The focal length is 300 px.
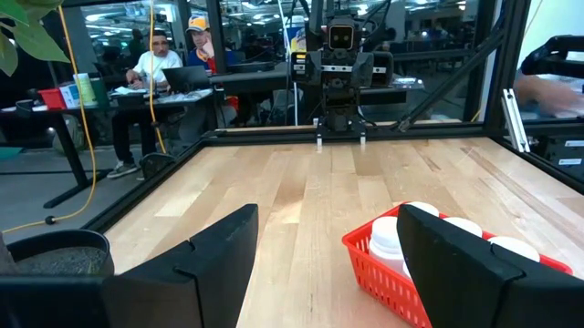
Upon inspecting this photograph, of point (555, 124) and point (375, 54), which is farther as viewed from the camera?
point (555, 124)

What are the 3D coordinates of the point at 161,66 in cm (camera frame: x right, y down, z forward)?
(-112.0, -85.0, 246.1)

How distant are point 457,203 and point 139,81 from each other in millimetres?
2633

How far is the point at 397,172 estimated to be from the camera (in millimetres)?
572

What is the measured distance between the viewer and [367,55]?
52.6 centimetres

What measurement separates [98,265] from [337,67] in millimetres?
472

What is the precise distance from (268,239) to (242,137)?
46.7cm

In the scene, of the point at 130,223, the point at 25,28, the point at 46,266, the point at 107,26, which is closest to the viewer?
the point at 25,28

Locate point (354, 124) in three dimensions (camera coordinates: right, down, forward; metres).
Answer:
(0.153, -0.111, 0.760)

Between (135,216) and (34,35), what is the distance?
12.96 inches

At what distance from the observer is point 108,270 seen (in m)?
0.239

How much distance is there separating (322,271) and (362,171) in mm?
288

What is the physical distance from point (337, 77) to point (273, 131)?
1.047 feet

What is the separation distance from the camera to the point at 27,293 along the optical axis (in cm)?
3.6

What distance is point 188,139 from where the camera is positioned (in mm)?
2414

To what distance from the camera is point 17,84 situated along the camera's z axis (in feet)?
9.308

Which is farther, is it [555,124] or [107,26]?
[107,26]

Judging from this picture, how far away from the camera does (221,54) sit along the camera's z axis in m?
1.156

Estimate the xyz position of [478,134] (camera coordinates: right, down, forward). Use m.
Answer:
(0.451, -0.081, 0.720)

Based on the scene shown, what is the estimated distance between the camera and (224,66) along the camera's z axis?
3.859 ft

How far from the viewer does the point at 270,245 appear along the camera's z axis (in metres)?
0.392

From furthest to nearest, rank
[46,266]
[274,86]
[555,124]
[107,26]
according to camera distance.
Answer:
[107,26]
[274,86]
[555,124]
[46,266]

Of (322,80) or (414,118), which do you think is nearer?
(322,80)
